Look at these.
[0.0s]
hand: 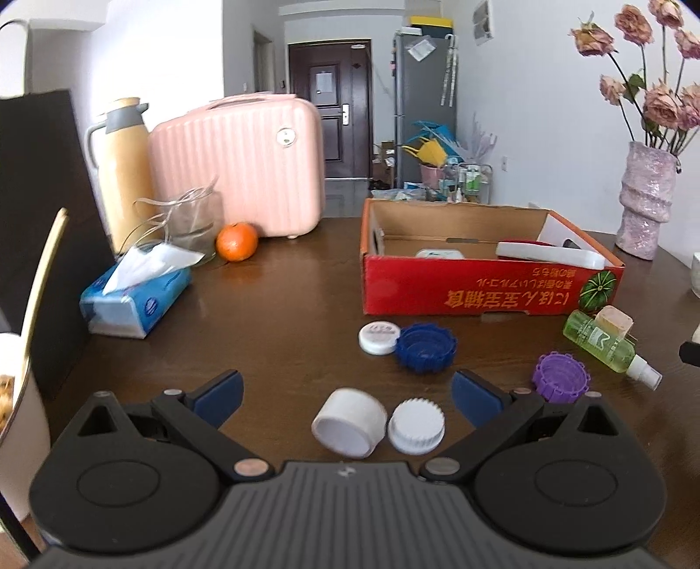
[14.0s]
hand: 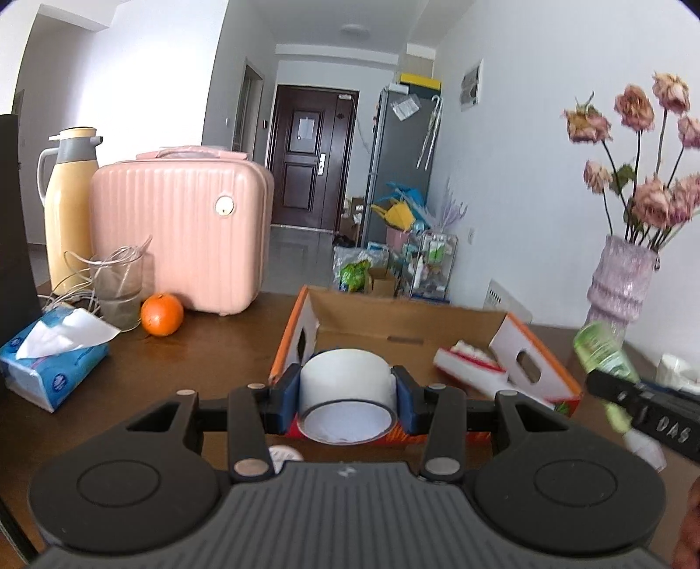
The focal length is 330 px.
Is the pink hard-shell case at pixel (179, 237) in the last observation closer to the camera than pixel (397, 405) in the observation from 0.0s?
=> No
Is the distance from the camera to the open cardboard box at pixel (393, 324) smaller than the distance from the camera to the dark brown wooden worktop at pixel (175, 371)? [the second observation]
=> No
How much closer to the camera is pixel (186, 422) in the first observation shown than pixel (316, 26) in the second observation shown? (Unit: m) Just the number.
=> 2.792
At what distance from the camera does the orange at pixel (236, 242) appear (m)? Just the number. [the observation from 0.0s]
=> 0.460
